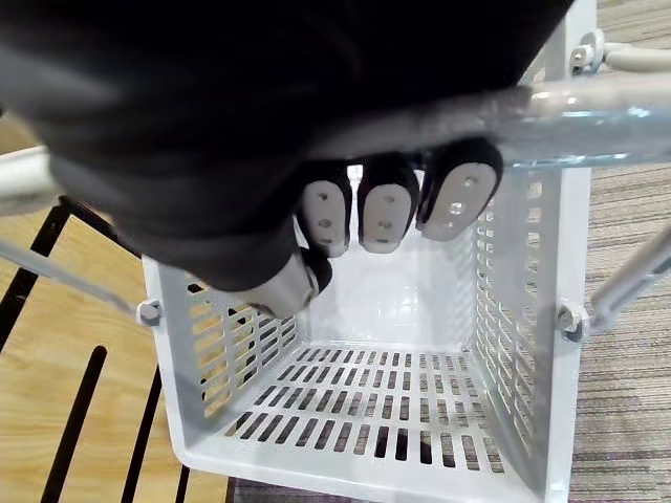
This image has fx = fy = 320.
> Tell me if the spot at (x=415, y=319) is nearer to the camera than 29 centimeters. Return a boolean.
False
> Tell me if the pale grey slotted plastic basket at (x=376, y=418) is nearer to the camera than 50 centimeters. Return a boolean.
True
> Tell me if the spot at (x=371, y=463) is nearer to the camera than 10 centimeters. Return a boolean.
False
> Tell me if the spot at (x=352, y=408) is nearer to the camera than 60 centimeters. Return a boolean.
True
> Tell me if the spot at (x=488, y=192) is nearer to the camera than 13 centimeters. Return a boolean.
True
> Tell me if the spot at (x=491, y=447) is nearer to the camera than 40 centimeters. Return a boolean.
True
